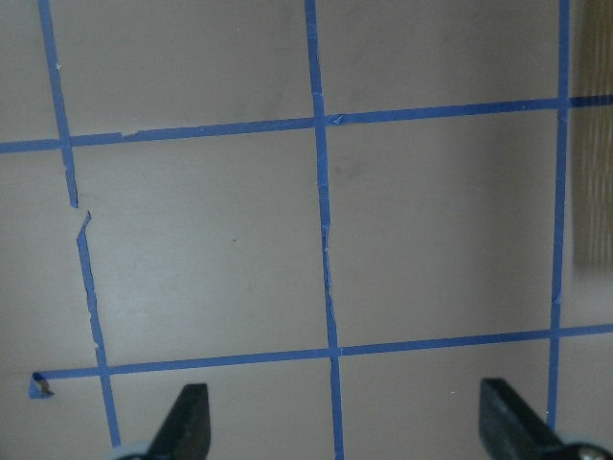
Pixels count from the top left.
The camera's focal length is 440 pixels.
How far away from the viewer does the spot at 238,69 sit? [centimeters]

41.7cm

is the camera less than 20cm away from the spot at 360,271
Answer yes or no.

no

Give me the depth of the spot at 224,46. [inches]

16.2in

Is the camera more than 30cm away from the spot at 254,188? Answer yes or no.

yes

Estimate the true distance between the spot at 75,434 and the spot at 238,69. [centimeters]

42.7cm

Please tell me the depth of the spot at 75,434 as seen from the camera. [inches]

19.0in

